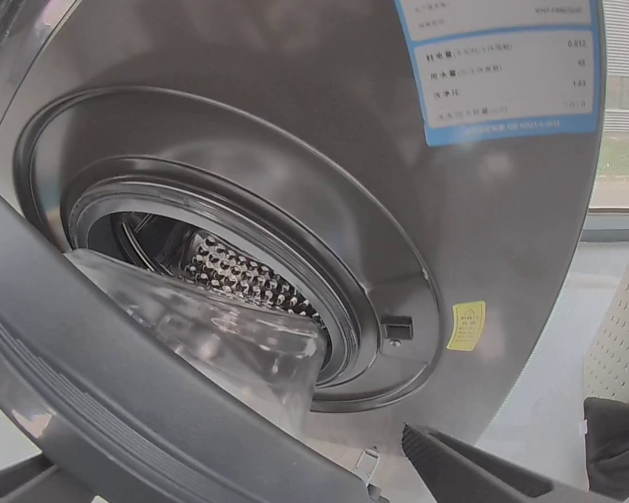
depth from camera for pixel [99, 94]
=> Around 4.3 in.
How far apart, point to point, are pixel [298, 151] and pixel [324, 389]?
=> Roughly 10.8 in.
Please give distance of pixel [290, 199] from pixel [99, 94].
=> It's about 4.3 in.
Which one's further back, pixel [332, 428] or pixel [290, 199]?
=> The more distant is pixel [332, 428].
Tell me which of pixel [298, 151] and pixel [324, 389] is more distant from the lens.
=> Pixel [324, 389] lies farther out.
